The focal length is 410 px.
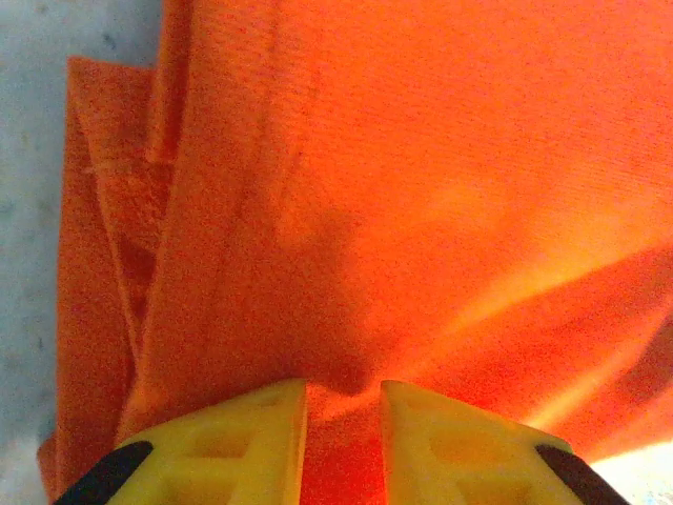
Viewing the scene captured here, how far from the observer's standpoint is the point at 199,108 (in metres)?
0.069

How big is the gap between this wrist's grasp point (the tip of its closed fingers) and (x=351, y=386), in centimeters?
0.5

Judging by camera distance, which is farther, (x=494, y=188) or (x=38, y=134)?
(x=494, y=188)

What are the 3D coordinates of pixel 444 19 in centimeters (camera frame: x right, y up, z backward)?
(2.2, 4.7, -8.2)

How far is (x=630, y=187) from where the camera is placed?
0.375 feet

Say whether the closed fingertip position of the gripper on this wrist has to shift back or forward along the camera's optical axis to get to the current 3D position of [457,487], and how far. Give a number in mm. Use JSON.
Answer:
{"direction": "back", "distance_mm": 37}

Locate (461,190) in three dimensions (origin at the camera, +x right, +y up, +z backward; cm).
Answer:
(2.9, 1.4, -9.4)

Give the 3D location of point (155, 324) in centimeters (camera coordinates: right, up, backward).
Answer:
(-3.3, -1.3, -7.5)

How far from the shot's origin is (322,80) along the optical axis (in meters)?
0.076

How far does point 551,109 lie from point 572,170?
1.7 centimetres

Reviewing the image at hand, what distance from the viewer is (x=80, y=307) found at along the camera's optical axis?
73 millimetres

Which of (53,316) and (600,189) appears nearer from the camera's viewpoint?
(53,316)

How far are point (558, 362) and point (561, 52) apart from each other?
0.291 ft

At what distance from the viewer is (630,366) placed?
0.481ft

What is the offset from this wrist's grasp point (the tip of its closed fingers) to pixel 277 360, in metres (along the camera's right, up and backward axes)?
(-0.014, 0.011, 0.005)

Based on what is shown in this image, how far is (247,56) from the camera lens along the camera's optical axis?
0.229 feet

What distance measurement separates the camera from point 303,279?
85mm

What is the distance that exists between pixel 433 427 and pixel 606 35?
100 millimetres

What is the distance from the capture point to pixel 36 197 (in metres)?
0.069

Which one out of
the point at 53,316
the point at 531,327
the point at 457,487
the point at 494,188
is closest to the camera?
the point at 457,487

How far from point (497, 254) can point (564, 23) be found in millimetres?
55

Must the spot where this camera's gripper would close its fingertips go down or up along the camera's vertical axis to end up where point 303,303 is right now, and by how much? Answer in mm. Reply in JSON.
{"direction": "up", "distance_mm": 23}

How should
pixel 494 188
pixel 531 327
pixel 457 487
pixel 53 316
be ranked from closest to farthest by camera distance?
1. pixel 457 487
2. pixel 53 316
3. pixel 494 188
4. pixel 531 327

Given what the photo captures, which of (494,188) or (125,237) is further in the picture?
(494,188)

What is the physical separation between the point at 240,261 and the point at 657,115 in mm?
118

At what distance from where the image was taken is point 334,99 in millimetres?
78

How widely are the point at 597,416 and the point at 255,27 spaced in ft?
0.543
